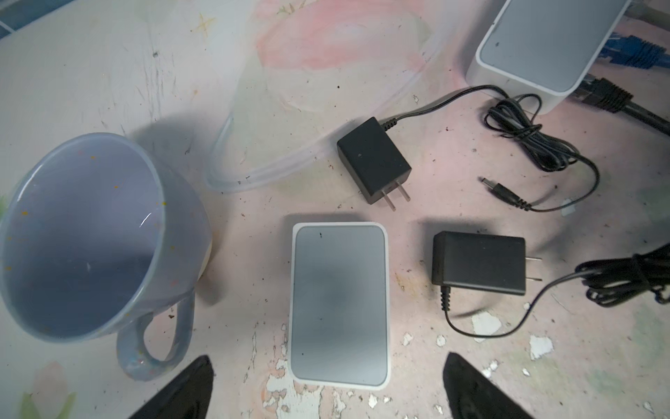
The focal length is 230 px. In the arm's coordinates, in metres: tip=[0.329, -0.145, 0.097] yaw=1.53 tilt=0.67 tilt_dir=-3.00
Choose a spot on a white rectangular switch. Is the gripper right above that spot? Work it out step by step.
White rectangular switch: at (339, 290)
Going straight down, the gripper lands at: (338, 329)
Error right in the image ≈ 0.001 m
Error up in the image ≈ 0.024 m
Image right, in the arm's axes = (cos(yaw), sin(yaw)) = (cos(1.53), sin(1.53)) = (0.041, 0.999)
Image up, in the arm's axes = (-sin(yaw), cos(yaw)) = (-0.999, 0.041)
Move = error right · image right + error up · image up = 0.001 · (0.041, 0.999) + 0.024 · (-0.999, 0.041) = (-0.024, 0.002) m
Target = tip + move = (0.329, -0.145) + (-0.024, 0.002) = (0.305, -0.143) m
Length of the move = √((-0.024)² + 0.002²) = 0.024 m
Lined up (within 0.02 m)? 0.024 ≥ 0.02, so no
